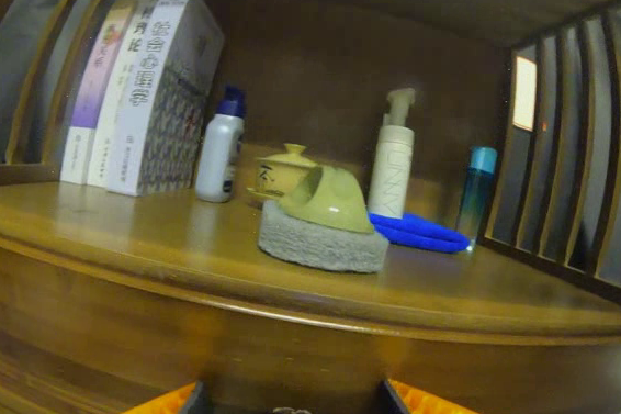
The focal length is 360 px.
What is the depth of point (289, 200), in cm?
21.4
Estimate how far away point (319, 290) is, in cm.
14.5
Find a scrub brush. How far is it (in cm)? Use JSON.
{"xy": [319, 235], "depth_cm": 19.0}
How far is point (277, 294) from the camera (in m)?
0.138
